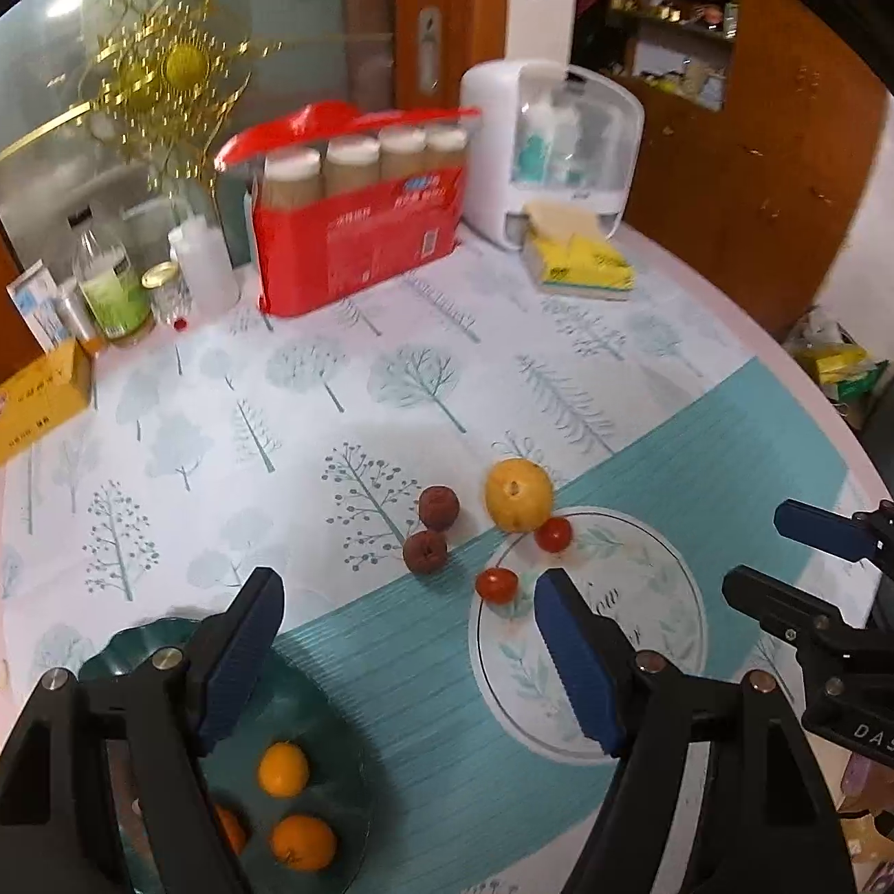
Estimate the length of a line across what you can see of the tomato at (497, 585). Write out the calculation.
Actual span ~ 3.0 cm
Edges: (474, 585), (518, 585)
Span in the image = 518 - 474 = 44 px
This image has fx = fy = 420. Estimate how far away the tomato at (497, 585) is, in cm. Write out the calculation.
Depth = focal length * actual span / span in the image = 420 * 3.0 / 44 = 28.6 cm
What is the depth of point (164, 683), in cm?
6.5
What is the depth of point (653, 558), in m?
0.301
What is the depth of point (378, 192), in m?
0.376
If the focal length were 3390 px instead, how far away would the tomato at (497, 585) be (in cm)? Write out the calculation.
Depth = focal length * actual span / span in the image = 3390 * 3.0 / 44 = 231.1 cm
